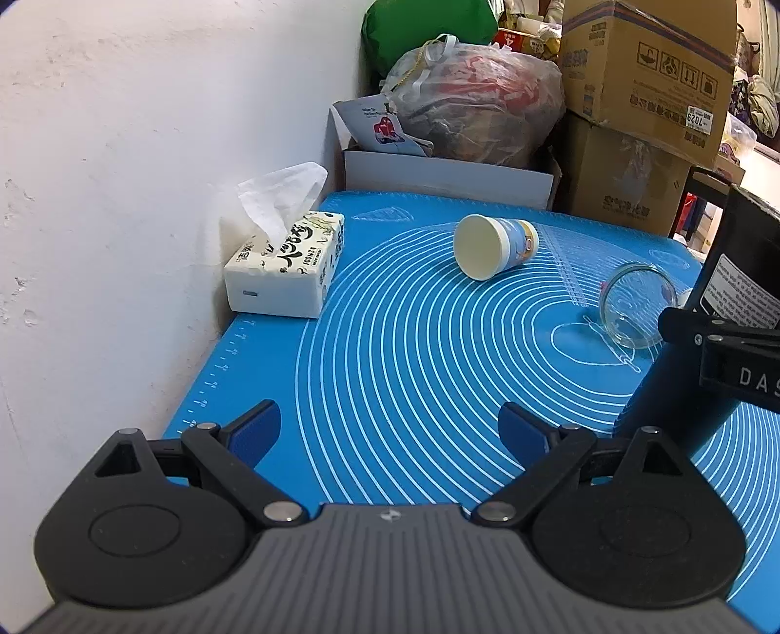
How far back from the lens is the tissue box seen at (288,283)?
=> Depth: 30.0 cm.
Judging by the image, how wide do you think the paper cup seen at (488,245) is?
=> The paper cup seen at (488,245): about 6.1 cm.
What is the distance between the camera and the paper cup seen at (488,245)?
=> About 35.7 cm from the camera.
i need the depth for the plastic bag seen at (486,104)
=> Looks like 54.6 cm.
